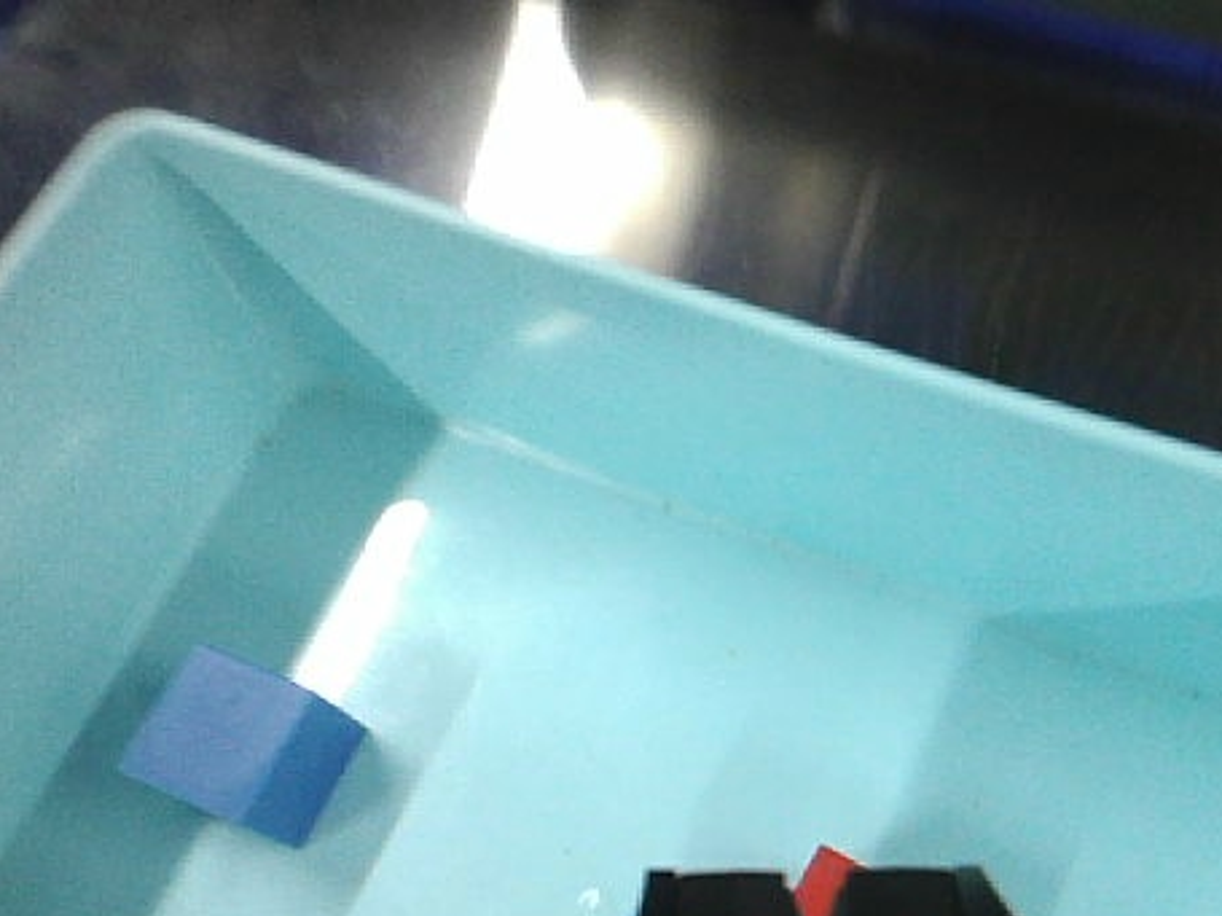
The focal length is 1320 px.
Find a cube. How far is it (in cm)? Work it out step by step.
Location: (235, 740)
Opposite edges: (156, 702), (331, 789)
Size in the image = sqrt((331 - 156)^2 + (789 - 702)^2) = 195 px
True size ≈ 4.6 cm
Depth = focal length * true size / size in the image = 1320 * 4.6 / 195 = 31.1 cm
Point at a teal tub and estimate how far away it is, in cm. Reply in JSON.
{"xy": [670, 576], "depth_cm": 36.7}
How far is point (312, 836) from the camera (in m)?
0.339
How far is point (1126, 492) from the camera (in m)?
0.273
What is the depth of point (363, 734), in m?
0.344
